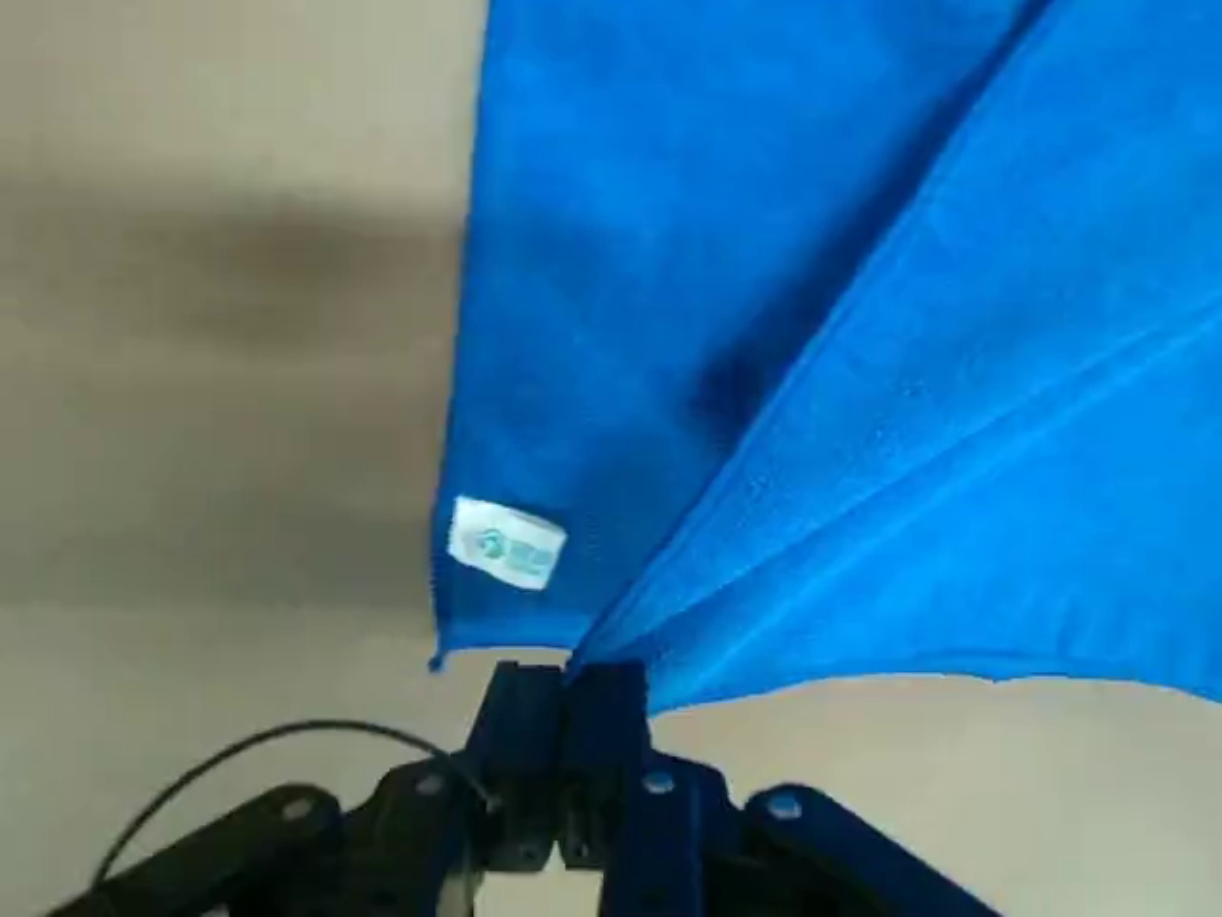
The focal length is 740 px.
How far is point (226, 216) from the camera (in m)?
0.18
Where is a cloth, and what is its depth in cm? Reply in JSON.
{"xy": [764, 249], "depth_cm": 20.3}
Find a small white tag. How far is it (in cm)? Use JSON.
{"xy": [505, 549], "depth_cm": 22.5}
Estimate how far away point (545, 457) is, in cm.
21.7
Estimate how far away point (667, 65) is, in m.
0.18
